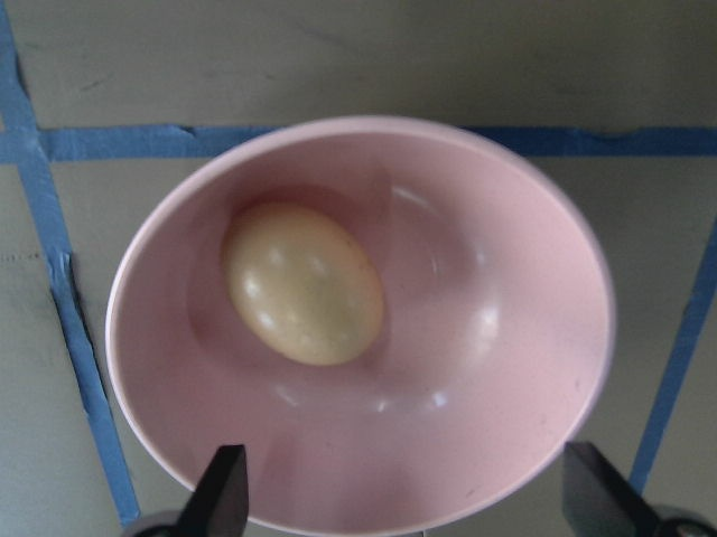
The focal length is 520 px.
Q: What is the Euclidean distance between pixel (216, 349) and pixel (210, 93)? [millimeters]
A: 80 millimeters.
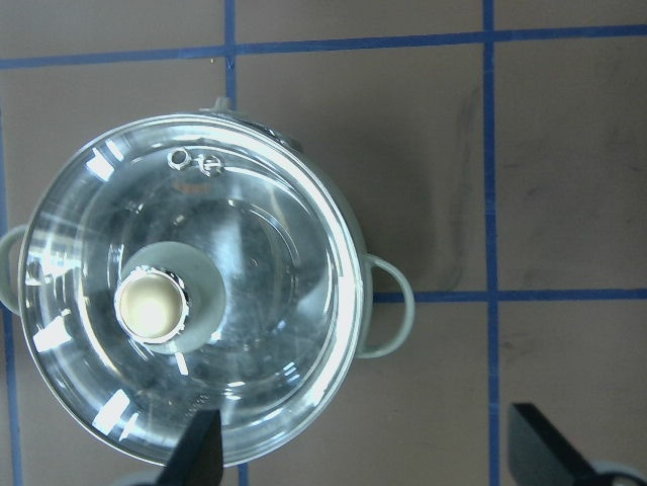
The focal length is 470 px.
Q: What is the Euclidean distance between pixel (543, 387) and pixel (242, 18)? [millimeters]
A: 450 millimeters.
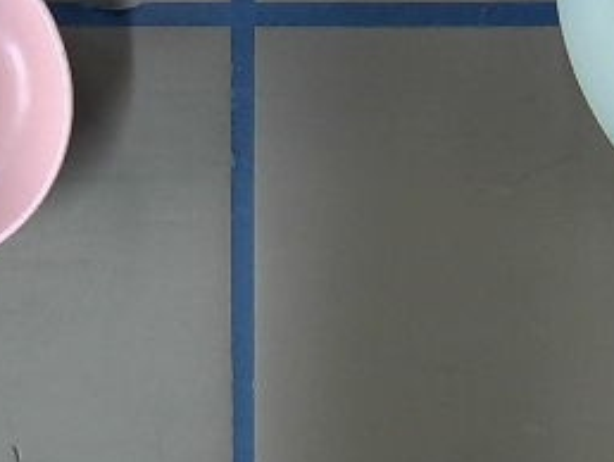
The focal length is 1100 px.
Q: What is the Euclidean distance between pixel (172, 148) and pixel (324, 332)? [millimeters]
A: 103 millimeters.
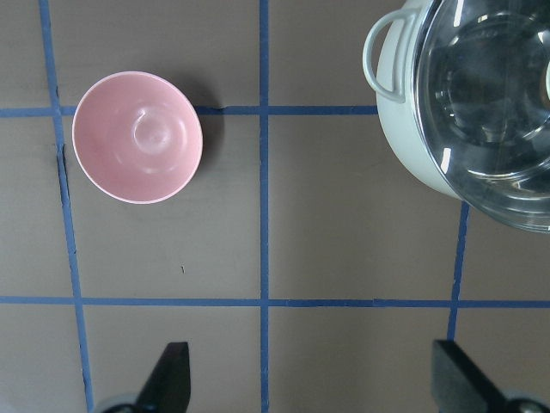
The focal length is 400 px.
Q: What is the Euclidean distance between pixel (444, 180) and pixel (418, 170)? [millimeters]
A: 39 millimeters.
